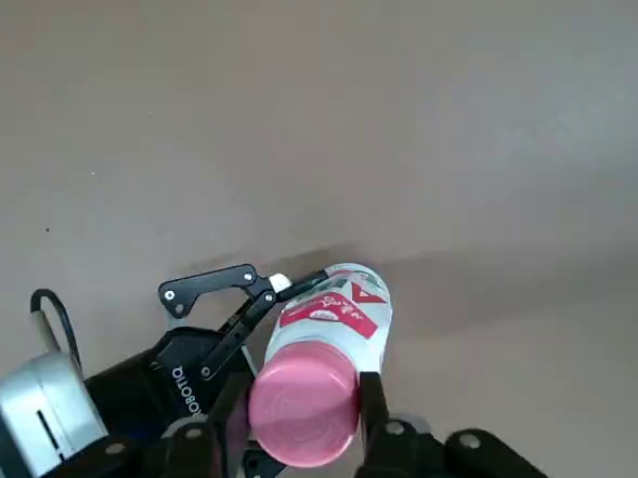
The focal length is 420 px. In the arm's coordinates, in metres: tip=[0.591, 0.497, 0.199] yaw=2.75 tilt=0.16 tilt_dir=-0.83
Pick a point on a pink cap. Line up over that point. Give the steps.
Pink cap: at (303, 402)
Spot straight below the gripper: (307, 388)
Gap right in the image ≈ 0.002 m
Gap up in the image ≈ 0.002 m
Image right, in the arm's axes = (cos(yaw), sin(yaw)) = (cos(2.75), sin(2.75)) = (-0.924, 0.382)
Image up, in the arm's axes = (-sin(yaw), cos(yaw)) = (-0.382, -0.924)
Move = gap right × image right + gap up × image up = 0.002 × (-0.924, 0.382) + 0.002 × (-0.382, -0.924) = (-0.003, -0.001) m
New position = tip + move = (0.591, 0.497) + (-0.003, -0.001) = (0.588, 0.496) m
Distance to move = √((-0.003)² + (-0.001)²) = 0.003 m
Lined up already (within 0.02 m)? 0.003 < 0.02, so yes
